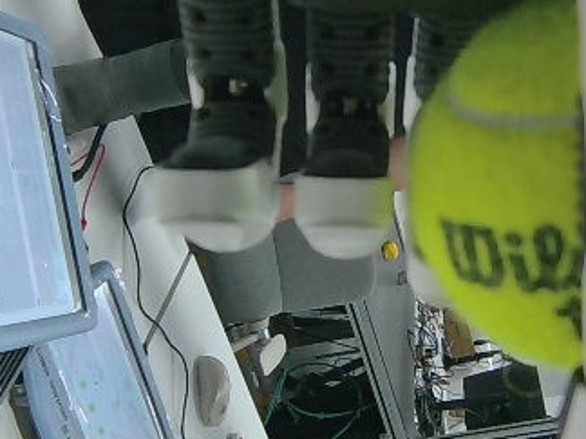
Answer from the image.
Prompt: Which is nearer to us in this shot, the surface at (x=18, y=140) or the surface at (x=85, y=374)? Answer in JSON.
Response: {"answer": "surface at (x=18, y=140)"}

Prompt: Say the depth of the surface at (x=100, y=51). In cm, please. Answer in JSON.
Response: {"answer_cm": 123.3}

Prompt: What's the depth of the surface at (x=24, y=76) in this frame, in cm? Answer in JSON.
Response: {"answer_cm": 80.1}

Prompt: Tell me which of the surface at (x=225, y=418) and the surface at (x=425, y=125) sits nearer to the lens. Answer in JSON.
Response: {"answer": "surface at (x=425, y=125)"}

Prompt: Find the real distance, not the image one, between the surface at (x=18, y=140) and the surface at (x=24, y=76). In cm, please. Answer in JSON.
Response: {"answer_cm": 7.0}

